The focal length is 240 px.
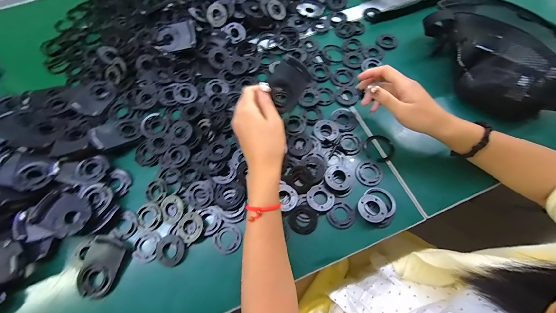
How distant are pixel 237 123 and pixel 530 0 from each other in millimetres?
919

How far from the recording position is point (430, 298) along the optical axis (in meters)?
0.385

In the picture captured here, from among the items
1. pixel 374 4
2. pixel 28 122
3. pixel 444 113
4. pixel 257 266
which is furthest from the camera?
pixel 374 4

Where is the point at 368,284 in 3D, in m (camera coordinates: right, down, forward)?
(0.165, 0.233, 0.435)

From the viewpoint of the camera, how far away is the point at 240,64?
1.624ft

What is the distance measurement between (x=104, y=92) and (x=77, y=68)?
12.4 centimetres

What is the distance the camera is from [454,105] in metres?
0.466

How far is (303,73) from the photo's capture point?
1.224ft

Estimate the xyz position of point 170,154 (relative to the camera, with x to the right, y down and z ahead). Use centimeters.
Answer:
(-19.0, -0.3, 42.2)

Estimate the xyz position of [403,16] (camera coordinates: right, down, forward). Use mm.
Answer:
(303, -338, 577)

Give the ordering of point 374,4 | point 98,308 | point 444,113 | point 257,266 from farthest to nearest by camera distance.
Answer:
point 374,4 > point 98,308 > point 444,113 > point 257,266

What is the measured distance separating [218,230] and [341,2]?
597 millimetres

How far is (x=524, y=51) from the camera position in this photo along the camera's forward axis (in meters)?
0.412

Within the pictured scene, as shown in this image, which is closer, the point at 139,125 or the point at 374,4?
the point at 139,125

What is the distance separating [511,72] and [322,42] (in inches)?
14.10

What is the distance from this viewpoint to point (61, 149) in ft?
1.292

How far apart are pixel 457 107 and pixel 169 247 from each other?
0.575 metres

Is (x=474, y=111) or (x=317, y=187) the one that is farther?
(x=474, y=111)

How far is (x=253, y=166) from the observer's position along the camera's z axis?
0.306 metres

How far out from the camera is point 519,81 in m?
0.430

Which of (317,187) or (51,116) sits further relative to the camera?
(51,116)

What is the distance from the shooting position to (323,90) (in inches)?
18.97

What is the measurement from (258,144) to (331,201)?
163mm
